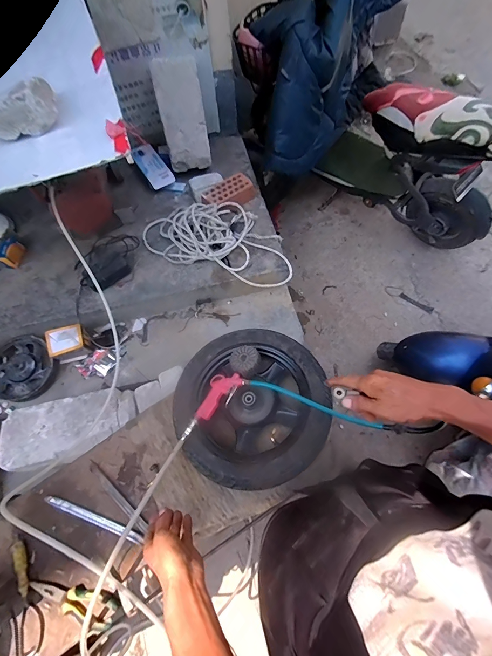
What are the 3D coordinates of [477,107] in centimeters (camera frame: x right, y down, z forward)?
(88.8, -84.5, 121.7)

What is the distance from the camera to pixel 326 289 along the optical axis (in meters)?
1.73

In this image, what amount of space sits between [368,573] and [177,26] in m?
1.85

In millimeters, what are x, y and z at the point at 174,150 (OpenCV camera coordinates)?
(-334, -827, 1483)

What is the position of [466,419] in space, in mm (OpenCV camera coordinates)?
(288, 119, 414)

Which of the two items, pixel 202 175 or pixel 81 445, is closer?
pixel 81 445

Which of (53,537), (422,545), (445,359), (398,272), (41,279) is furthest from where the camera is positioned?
(398,272)

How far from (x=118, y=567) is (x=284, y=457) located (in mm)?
411

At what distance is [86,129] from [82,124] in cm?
2.0

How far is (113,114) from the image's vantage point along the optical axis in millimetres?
1037

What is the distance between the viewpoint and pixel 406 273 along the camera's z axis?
175.8 cm

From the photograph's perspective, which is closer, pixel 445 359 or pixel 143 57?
pixel 445 359

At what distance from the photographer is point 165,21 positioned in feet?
4.26

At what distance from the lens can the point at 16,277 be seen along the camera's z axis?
1439 mm

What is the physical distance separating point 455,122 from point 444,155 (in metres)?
0.11

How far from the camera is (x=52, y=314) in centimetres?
131.5

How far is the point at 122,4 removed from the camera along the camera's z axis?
1221 millimetres

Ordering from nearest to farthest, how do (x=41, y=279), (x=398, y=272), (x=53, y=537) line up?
(x=53, y=537) → (x=41, y=279) → (x=398, y=272)

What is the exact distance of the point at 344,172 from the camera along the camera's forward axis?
177.6cm

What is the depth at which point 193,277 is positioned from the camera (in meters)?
1.35

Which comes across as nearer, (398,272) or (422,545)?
(422,545)

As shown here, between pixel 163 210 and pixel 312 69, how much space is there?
2.761 feet

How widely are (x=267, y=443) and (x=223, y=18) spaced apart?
1726mm
